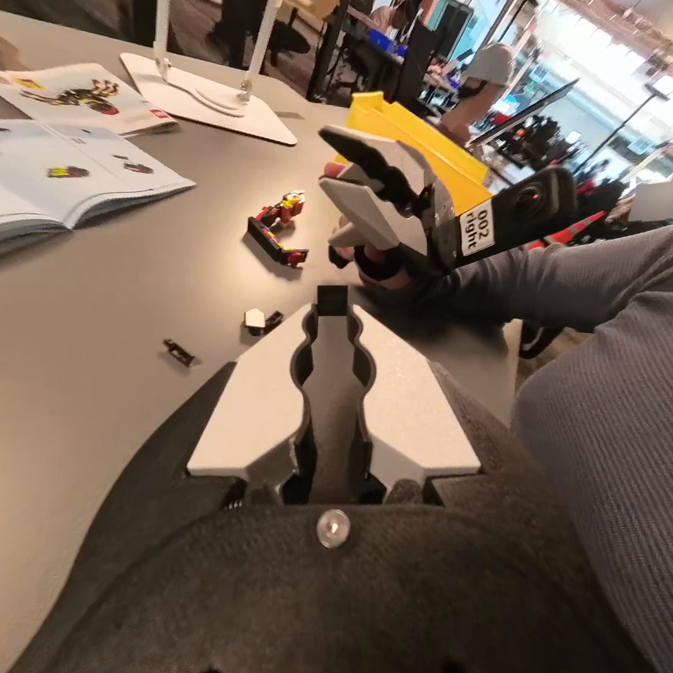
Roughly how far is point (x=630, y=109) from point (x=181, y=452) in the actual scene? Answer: About 687.9 cm.
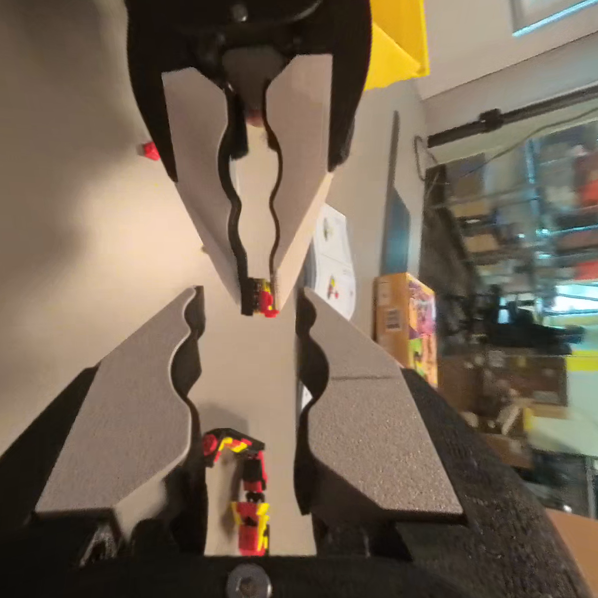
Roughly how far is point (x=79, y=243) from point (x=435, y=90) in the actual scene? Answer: About 382.8 cm.
